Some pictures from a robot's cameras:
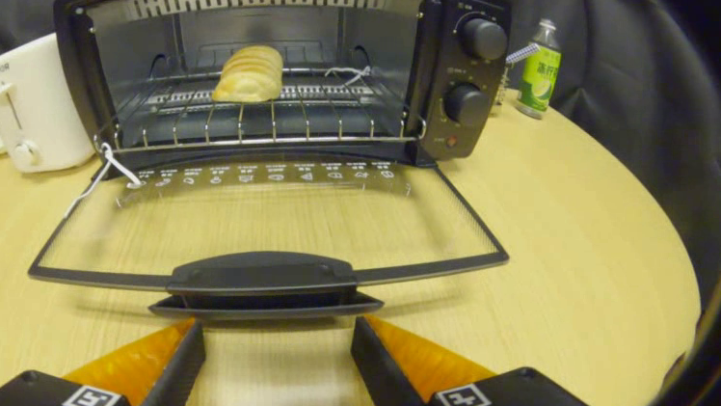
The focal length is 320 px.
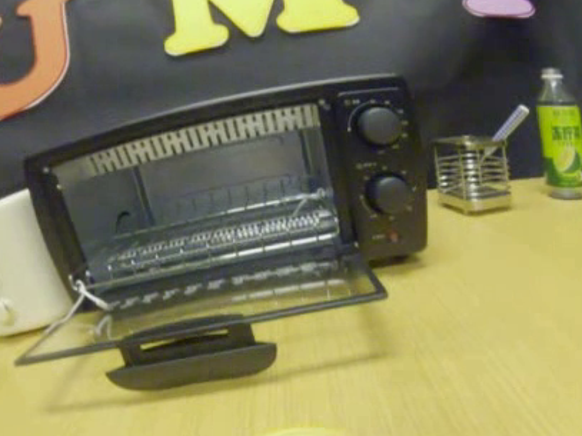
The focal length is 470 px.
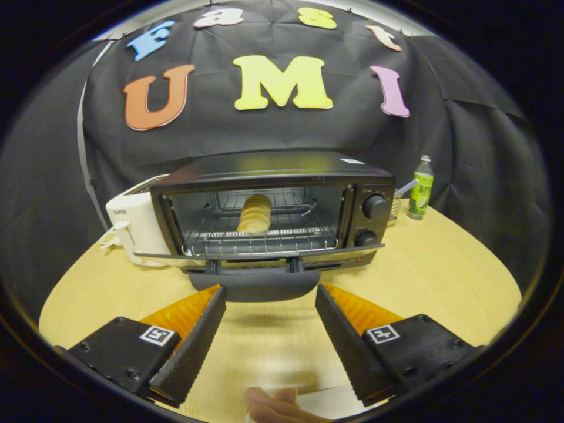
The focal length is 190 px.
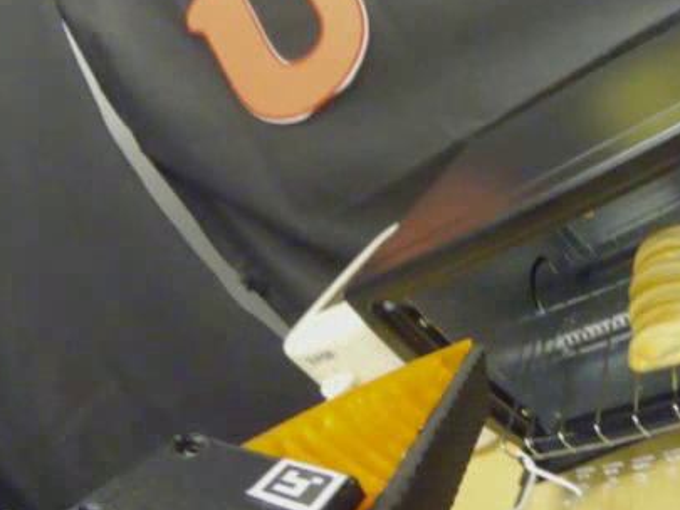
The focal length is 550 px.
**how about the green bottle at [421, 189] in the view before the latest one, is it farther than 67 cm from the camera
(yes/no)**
no

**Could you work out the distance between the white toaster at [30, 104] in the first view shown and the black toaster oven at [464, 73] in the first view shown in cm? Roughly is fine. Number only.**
32

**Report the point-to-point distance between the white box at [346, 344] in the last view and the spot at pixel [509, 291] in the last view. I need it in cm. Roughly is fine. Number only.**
10

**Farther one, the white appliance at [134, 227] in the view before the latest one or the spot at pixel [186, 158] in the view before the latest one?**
spot at pixel [186, 158] in the view before the latest one

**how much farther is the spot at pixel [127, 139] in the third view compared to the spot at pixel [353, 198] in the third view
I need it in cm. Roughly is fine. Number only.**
27

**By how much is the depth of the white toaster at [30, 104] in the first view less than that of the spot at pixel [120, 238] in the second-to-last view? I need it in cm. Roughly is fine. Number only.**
11

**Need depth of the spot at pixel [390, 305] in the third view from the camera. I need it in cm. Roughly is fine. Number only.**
19

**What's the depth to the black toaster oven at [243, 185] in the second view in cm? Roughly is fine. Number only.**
54

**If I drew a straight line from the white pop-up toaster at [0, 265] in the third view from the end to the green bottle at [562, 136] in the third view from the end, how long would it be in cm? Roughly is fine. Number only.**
61

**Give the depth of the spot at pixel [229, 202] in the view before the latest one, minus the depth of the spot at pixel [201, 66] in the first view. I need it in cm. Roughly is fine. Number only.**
10

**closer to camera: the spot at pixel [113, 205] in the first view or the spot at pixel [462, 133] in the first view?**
spot at pixel [113, 205] in the first view

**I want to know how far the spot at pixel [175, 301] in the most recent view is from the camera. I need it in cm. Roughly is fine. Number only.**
86

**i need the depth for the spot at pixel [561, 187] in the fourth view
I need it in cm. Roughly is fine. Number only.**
16

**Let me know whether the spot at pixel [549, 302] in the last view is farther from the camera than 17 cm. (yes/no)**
yes

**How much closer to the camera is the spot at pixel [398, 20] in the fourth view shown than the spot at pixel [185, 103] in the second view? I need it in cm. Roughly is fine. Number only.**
14

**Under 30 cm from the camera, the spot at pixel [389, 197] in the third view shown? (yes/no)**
yes

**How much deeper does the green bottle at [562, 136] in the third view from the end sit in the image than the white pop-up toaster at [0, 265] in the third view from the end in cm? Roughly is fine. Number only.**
12

